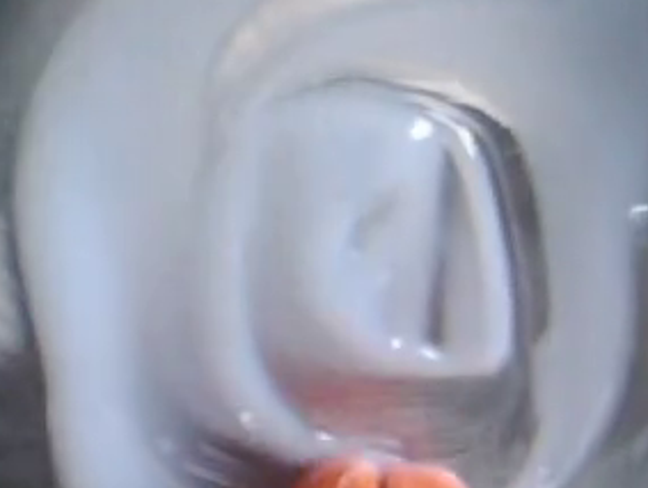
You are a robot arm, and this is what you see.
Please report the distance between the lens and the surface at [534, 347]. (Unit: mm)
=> 123 mm
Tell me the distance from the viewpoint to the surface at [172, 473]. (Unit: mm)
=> 118 mm
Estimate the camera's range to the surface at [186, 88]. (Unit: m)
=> 0.107 m
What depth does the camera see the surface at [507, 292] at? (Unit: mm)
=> 120 mm
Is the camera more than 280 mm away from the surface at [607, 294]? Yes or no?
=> no
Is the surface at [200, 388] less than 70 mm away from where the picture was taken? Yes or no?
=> no
